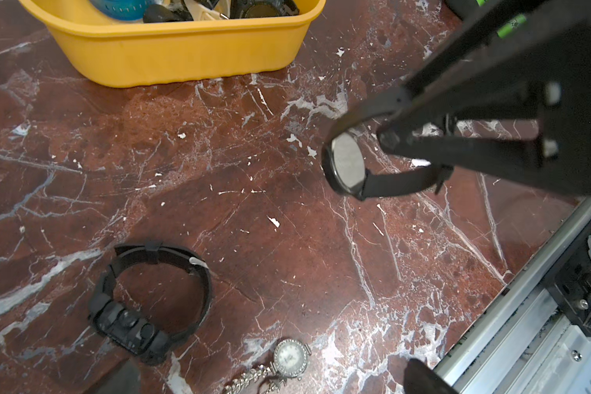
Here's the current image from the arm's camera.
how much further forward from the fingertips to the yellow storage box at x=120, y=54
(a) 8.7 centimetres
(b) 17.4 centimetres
b
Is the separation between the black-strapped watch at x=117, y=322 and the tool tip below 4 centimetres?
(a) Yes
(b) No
b
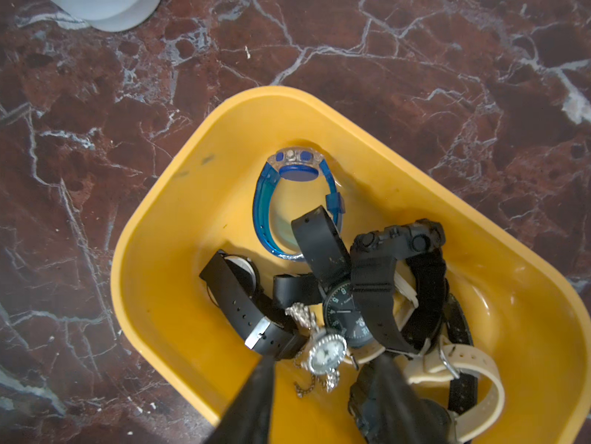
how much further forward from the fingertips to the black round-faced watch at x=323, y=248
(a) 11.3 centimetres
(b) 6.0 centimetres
b
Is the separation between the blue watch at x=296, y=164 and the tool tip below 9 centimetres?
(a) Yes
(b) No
b
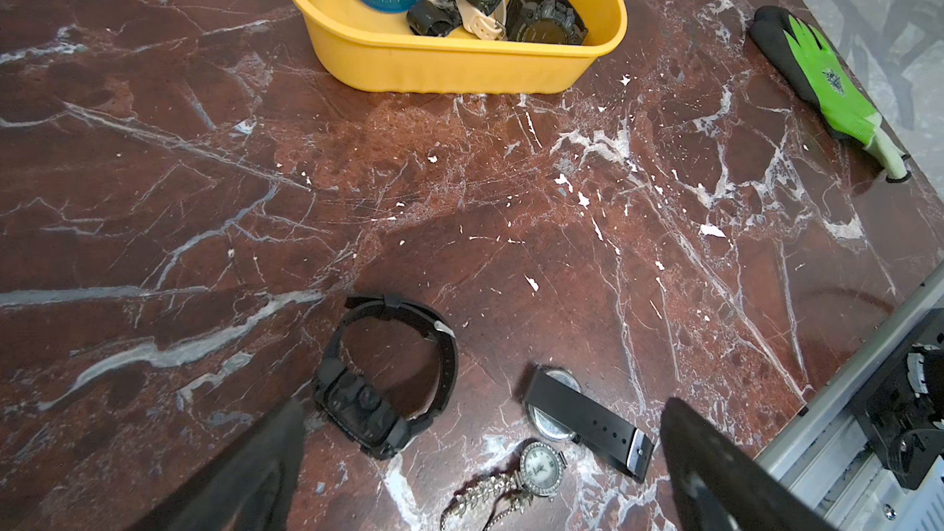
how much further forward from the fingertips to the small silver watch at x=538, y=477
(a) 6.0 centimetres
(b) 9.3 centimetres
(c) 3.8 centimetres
a
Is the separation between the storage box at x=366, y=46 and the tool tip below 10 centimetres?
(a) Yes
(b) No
b
